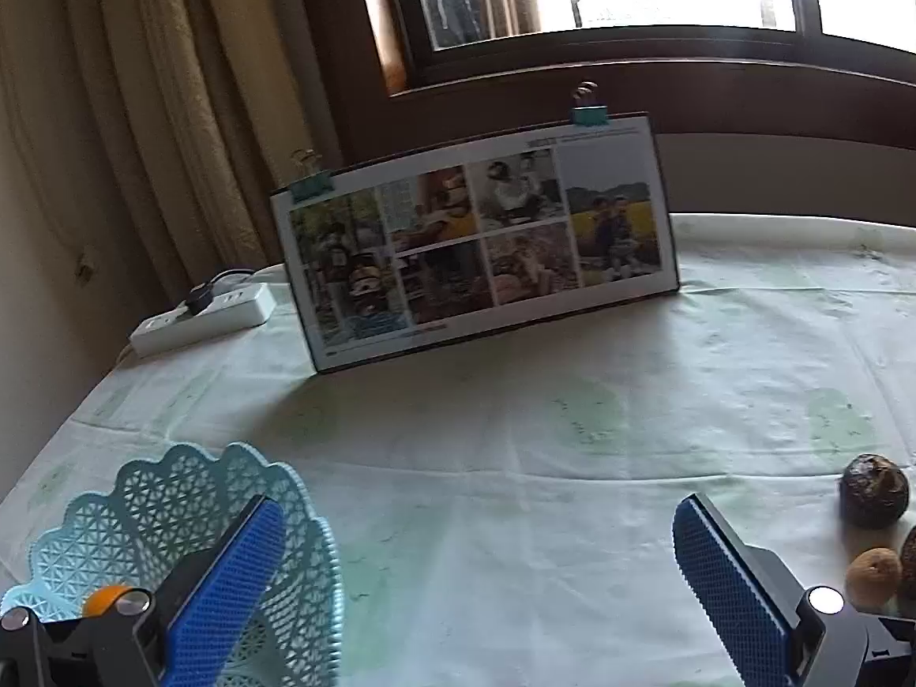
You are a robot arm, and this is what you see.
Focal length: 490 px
Is it false that the white power strip sits left of the photo's centre?
no

For someone standing in front of the camera and facing it, is the white power strip to their left or right?
right

